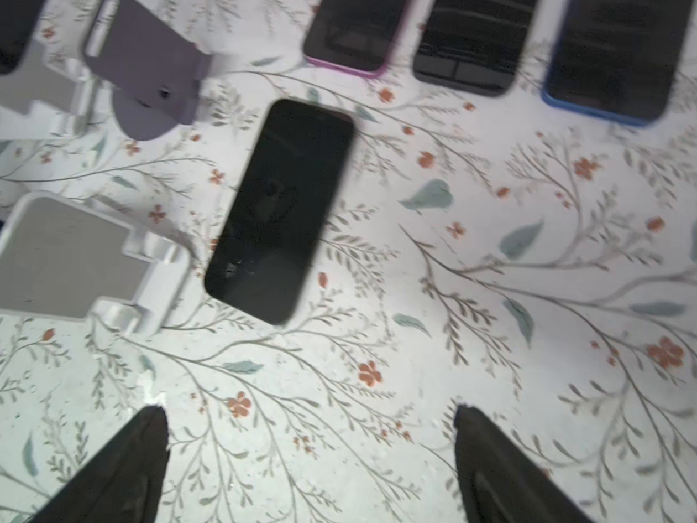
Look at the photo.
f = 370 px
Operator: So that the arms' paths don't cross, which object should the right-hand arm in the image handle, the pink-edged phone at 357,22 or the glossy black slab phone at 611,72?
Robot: the glossy black slab phone
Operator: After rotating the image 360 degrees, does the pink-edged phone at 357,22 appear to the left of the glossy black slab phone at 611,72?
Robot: yes
